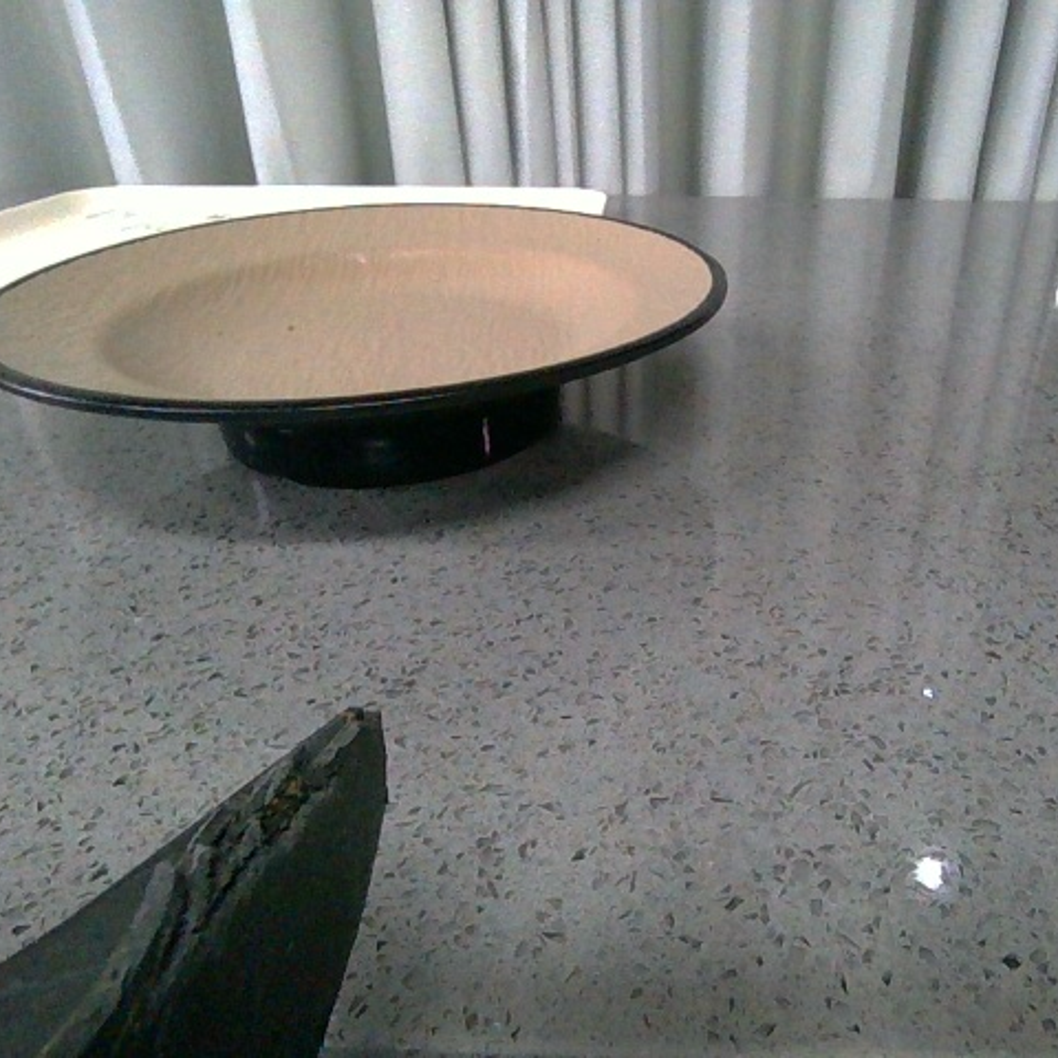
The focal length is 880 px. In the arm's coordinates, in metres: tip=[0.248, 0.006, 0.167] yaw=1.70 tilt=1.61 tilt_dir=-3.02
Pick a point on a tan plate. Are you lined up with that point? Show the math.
Tan plate: pixel (344, 309)
Where the gripper would land, going straight down: (717, 992)
Offset right in the image ~ -0.123 m
Offset up in the image ~ 0.254 m
Image right, in the arm's axes = (cos(yaw), sin(yaw)) = (cos(1.70), sin(1.70)) = (-0.129, 0.992)
Image up, in the arm's axes = (-sin(yaw), cos(yaw)) = (-0.992, -0.129)
Move = offset right * image right + offset up * image up = -0.123 * (-0.129, 0.992) + 0.254 * (-0.992, -0.129) = (-0.236, -0.155) m
New position = tip + move = (0.248, 0.006) + (-0.236, -0.155) = (0.012, -0.149) m
Distance to move = sqrt((-0.236)**2 + (-0.155)**2) = 0.282 m
Lined up (within 0.02 m)? 0.282 >= 0.02, so no
